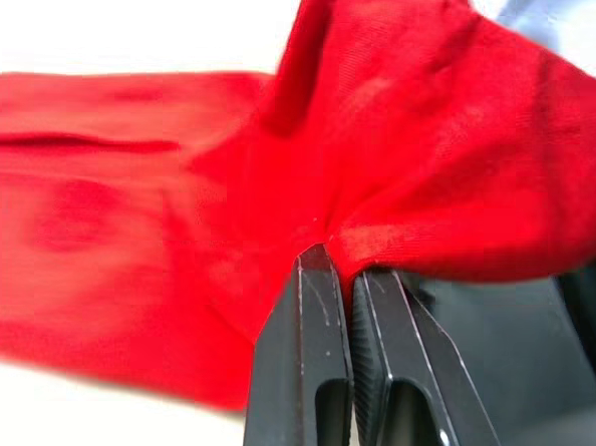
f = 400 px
camera to pixel column 360, row 315 distance pls
In m, please. Just the number.
0.070
Let me know the depth of pixel column 403, row 306. In m, please. Just the number.
0.068
Would you say pixel column 425, row 50 sits under 0.2 metres away from the camera?
yes
How far from the camera would you say pixel column 503, row 60 is? In m, please. Just the number.
0.089
